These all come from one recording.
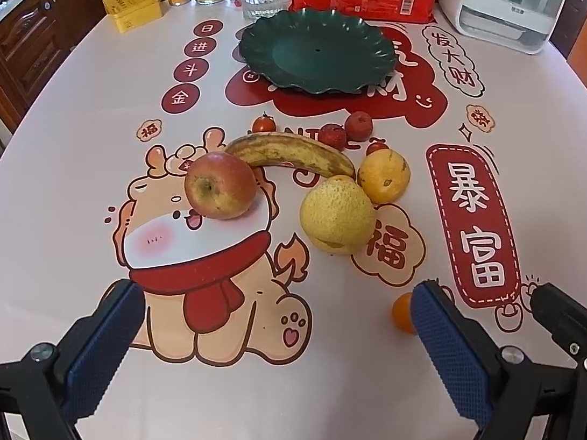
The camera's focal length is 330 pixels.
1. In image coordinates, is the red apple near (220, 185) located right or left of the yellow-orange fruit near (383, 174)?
left
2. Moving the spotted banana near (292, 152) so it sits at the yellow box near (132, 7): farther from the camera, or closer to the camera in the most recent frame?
farther
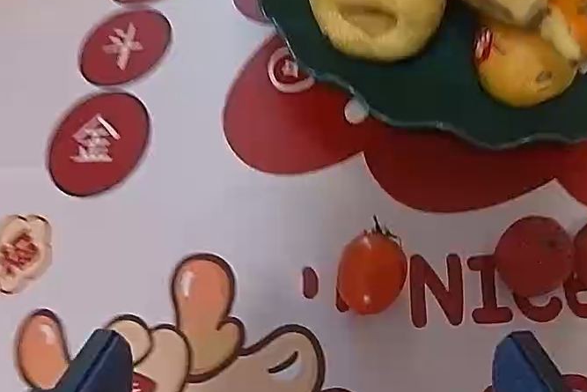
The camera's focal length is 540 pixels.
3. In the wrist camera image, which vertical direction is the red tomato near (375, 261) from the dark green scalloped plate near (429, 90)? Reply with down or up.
down
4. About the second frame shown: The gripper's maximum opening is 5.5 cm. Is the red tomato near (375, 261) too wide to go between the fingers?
no
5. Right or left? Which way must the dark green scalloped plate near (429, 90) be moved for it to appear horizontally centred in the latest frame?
left
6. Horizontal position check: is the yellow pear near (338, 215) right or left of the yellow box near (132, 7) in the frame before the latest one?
right
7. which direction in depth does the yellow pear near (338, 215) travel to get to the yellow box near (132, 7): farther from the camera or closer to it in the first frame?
farther
